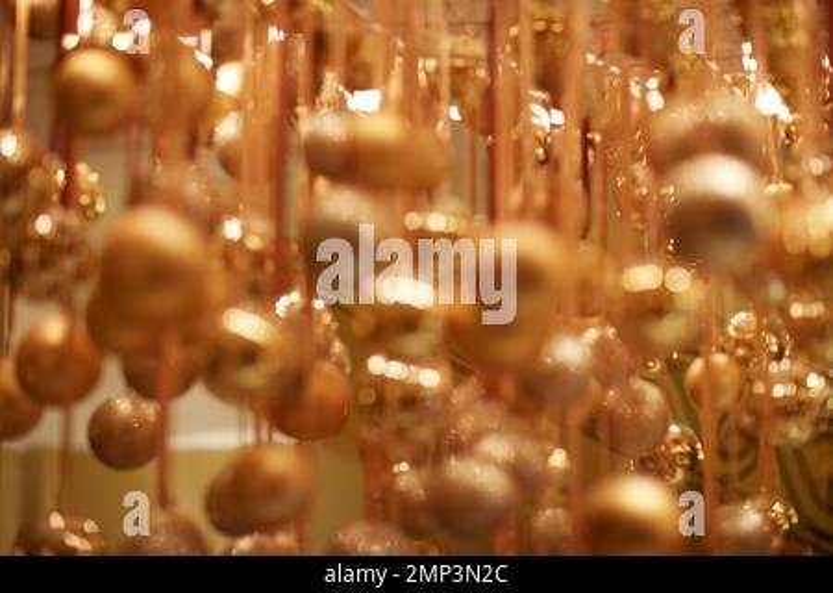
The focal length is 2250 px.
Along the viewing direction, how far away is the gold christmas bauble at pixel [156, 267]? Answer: 1.44 m
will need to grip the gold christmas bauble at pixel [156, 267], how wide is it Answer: 0.08 m
